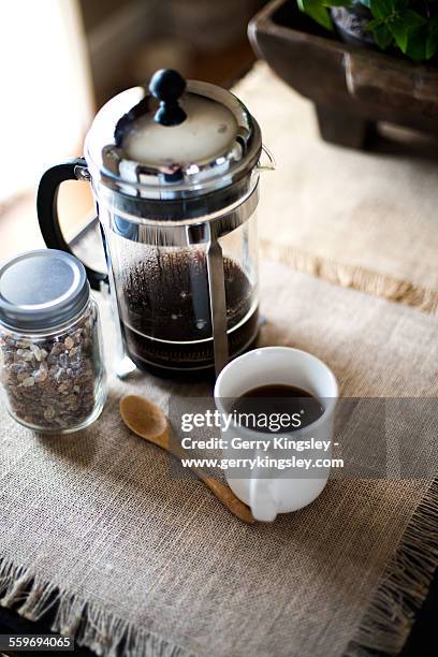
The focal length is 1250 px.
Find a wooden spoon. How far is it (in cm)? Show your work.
Location: (161, 436)
Endpoints: (122, 397), (252, 522)
Apparent size = √((252 - 122)² + (522 - 397)²) = 180 px
Actual size ≈ 12.6 cm
Depth = focal length · actual size / apparent size = 1250 · 12.6 / 180 = 87.5 cm
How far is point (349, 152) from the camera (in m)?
1.13
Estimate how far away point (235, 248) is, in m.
0.89
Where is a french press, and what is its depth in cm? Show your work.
Location: (173, 220)
Endpoints: (158, 72), (188, 370)
Apparent size = √((188 - 158)² + (370 - 72)²) = 300 px
Actual size ≈ 19.3 cm
Depth = focal length · actual size / apparent size = 1250 · 19.3 / 300 = 80.4 cm
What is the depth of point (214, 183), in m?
0.78
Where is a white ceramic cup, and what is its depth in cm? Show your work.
Location: (322, 428)
Endpoints: (275, 516), (277, 347)
Apparent size = √((277 - 275)² + (516 - 347)²) = 169 px
Actual size ≈ 10.8 cm
Depth = focal length · actual size / apparent size = 1250 · 10.8 / 169 = 79.9 cm
